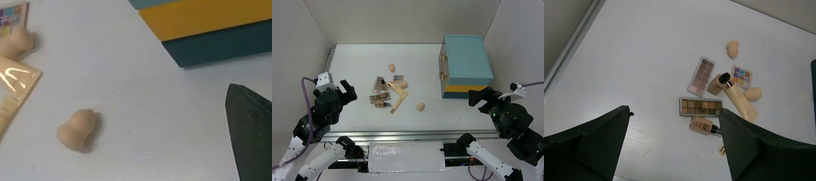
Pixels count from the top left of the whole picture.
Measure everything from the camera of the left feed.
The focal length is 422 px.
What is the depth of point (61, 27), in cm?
65.7
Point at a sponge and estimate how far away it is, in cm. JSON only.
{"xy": [75, 129], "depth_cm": 53.4}
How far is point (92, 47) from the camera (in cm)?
61.6
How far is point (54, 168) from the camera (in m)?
0.557
